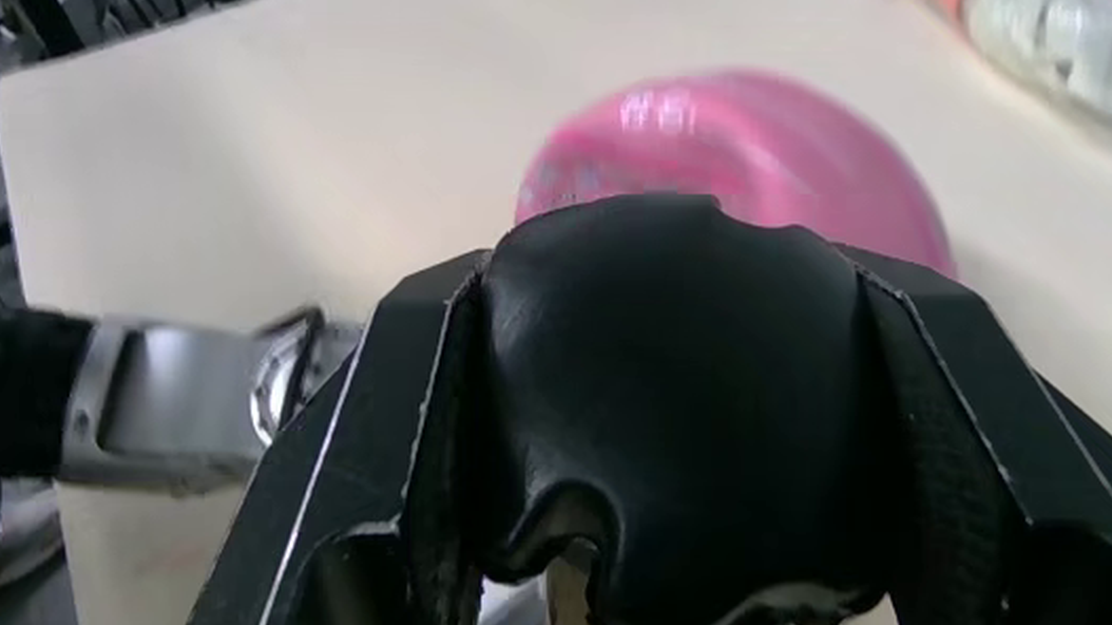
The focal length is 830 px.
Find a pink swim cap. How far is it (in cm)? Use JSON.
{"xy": [779, 153], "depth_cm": 27.8}
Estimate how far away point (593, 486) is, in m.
0.06
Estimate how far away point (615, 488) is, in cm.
6.4
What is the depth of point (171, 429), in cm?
28.9
